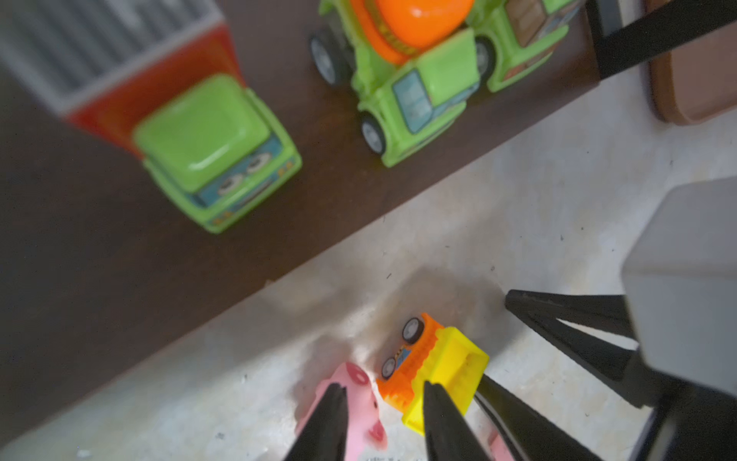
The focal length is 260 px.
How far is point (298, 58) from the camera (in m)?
0.073
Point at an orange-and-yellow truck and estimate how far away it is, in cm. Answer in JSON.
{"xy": [438, 356], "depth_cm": 11.5}
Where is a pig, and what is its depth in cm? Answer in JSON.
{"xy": [367, 433], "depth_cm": 10.0}
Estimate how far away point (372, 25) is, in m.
0.057
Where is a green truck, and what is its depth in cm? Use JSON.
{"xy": [413, 97], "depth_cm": 6.1}
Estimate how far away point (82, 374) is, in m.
0.062
